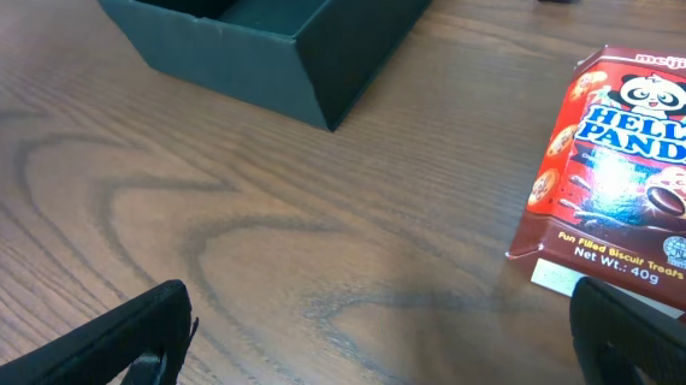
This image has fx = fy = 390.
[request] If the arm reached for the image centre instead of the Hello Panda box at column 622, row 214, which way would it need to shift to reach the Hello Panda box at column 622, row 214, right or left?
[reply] right
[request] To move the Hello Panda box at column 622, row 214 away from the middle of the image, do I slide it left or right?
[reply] right
